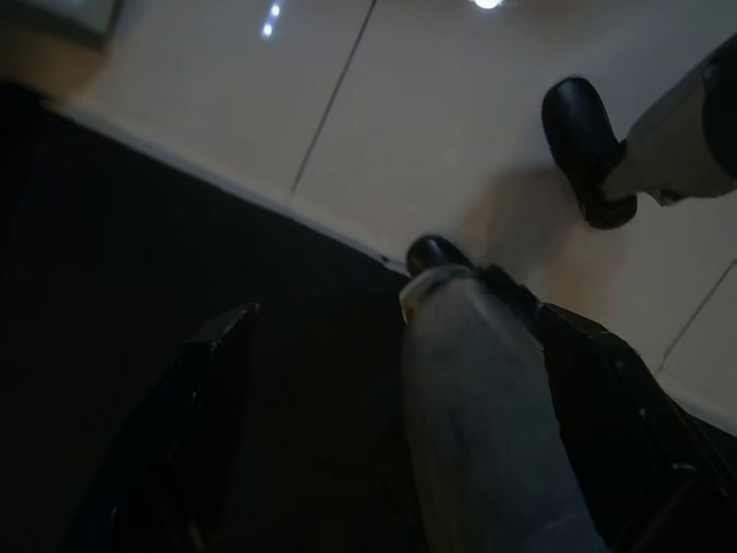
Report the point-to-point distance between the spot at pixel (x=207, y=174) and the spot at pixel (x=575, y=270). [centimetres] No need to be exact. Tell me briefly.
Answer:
~51 centimetres
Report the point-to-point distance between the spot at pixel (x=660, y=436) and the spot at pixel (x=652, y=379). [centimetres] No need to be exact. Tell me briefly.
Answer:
~1 centimetre
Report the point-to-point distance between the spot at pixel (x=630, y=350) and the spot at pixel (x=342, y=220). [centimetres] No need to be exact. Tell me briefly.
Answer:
~55 centimetres
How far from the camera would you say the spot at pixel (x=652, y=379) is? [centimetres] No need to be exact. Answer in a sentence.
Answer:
The depth is 8 centimetres.
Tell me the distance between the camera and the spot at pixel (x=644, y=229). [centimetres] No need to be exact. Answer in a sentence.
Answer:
The depth is 61 centimetres.
